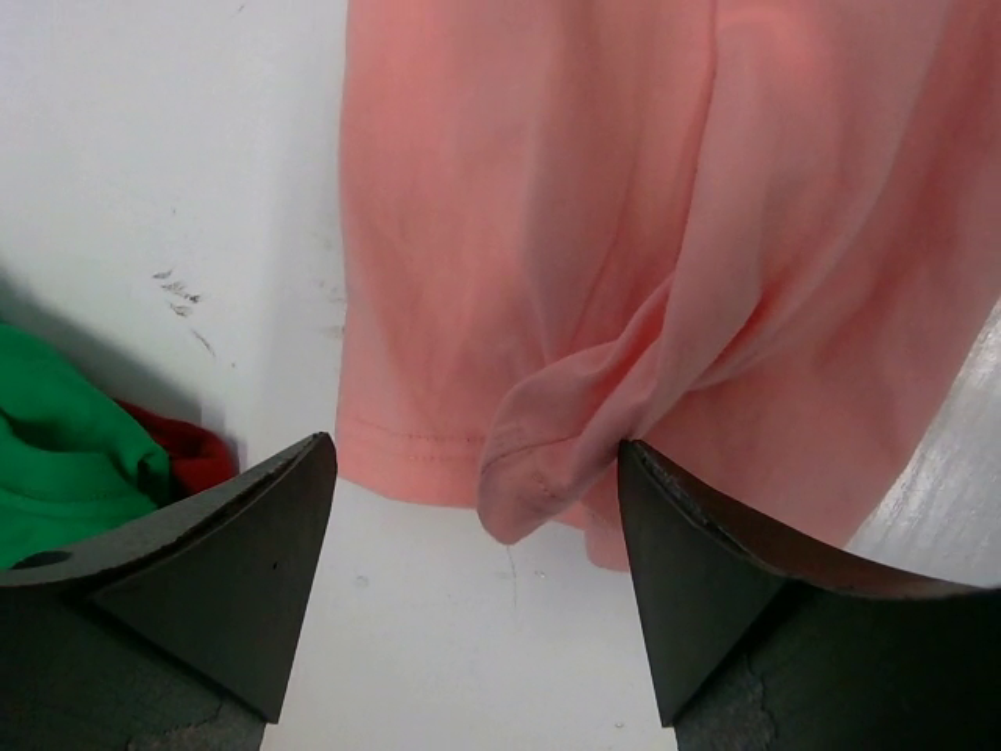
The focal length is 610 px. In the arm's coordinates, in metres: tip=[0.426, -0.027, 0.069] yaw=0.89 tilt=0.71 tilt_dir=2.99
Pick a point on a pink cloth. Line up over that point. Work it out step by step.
Pink cloth: at (696, 227)
Spot straight below the gripper: (496, 433)
Offset right in the picture: about 0.044 m
Offset up in the picture: about 0.054 m
Picture right, in the arm's axes = (cos(yaw), sin(yaw)) = (cos(0.89), sin(0.89)) = (0.629, 0.777)
Picture up, in the arm's axes = (-sin(yaw), cos(yaw)) = (-0.777, 0.629)
Move = offset right * picture right + offset up * picture up = 0.044 * (0.629, 0.777) + 0.054 * (-0.777, 0.629) = (-0.014, 0.068) m
New position = tip + move = (0.426, -0.027) + (-0.014, 0.068) = (0.412, 0.041) m
Distance to move = sqrt((-0.014)^2 + 0.068^2) = 0.069 m
Lined up already (within 0.02 m)? 0.069 >= 0.02, so no
